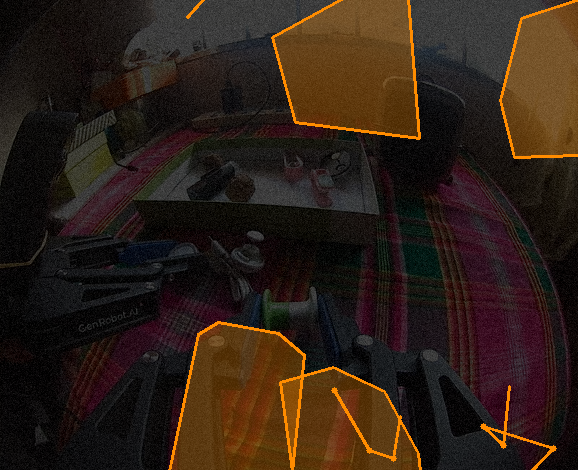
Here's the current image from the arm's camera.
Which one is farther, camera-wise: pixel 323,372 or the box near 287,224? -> the box near 287,224
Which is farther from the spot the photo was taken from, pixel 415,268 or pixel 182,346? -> pixel 415,268
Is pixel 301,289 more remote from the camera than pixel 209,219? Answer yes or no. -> no
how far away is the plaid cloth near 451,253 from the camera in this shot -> 0.170 m
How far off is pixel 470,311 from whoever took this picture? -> 0.129 m
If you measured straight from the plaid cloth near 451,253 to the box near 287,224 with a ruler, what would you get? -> 0.159 m
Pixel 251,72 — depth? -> 0.453 m
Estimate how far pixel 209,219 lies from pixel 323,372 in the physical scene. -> 0.155 m
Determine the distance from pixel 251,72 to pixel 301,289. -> 0.574 m
